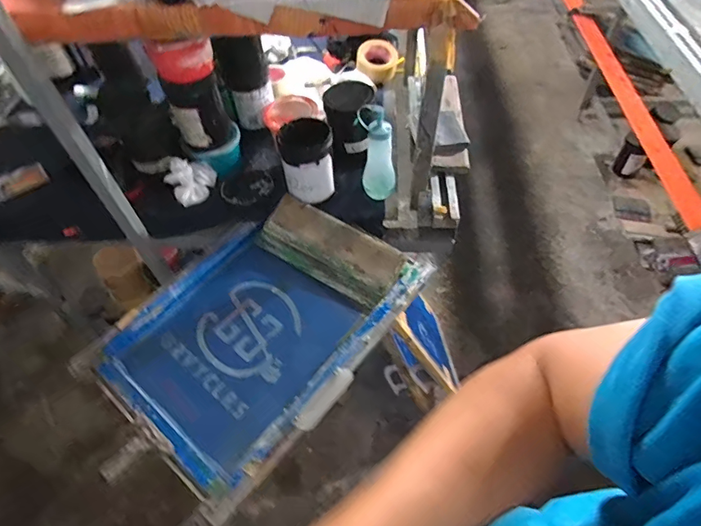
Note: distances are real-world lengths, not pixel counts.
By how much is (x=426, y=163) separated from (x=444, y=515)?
667mm

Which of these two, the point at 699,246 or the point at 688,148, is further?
the point at 688,148

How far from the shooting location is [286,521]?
4.341ft

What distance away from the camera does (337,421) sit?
4.700 feet

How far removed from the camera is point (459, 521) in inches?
10.06

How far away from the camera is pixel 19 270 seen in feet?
3.85

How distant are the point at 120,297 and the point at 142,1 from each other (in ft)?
3.92

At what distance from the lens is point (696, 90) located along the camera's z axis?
1142 millimetres

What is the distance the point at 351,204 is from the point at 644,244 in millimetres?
1308

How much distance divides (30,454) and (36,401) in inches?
7.15

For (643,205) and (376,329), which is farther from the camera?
(643,205)

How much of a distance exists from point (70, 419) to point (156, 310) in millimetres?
1091

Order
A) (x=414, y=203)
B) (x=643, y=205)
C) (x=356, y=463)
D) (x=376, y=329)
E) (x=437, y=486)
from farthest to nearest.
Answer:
(x=643, y=205) > (x=356, y=463) > (x=414, y=203) > (x=376, y=329) > (x=437, y=486)

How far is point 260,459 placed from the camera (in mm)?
683

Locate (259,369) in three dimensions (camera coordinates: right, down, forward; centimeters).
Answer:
(-16.6, 19.4, 79.5)

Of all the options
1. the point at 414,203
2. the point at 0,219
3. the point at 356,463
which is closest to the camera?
the point at 414,203

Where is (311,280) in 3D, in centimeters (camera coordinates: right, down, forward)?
(-7.8, 3.6, 88.5)

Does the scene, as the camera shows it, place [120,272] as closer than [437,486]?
No

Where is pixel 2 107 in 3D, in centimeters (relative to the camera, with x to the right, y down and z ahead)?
(-103.8, -46.2, 130.4)

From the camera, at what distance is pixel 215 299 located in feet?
2.86

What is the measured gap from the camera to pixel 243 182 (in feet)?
3.23

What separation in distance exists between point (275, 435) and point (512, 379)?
49.6cm

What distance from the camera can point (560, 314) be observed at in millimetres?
1687
